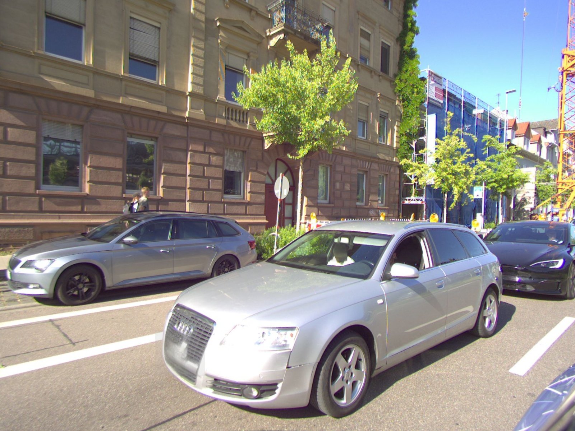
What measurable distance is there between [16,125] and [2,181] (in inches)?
57.0

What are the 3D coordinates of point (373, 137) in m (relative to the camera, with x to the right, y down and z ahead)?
(4.93, -4.32, 20.62)

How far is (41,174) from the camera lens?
31.2ft

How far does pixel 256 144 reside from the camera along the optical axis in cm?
1447

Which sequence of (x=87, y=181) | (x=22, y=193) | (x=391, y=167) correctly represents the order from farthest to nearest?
(x=391, y=167) > (x=87, y=181) > (x=22, y=193)

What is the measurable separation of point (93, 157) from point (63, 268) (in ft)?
19.3

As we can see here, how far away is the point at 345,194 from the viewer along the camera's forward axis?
18617 millimetres

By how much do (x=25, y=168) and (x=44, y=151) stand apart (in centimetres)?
73

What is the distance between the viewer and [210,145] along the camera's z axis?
13000 millimetres

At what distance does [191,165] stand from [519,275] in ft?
32.6

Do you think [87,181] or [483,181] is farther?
[483,181]

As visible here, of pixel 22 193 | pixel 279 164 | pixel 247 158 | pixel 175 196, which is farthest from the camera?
pixel 279 164

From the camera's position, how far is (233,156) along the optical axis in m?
14.0

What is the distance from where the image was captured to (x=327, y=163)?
17.8 meters

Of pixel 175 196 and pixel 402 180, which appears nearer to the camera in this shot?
pixel 175 196

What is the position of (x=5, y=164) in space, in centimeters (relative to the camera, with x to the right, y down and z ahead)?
(-730, -128, 892)

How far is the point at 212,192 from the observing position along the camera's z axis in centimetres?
1311

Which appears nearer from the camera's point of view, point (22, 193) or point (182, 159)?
point (22, 193)

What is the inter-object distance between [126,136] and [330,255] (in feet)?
28.9

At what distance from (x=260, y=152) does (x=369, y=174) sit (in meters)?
8.17

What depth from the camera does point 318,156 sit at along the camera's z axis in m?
17.1

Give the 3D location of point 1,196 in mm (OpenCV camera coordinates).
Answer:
(-7373, -464, 8883)

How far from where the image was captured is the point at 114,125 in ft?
35.3
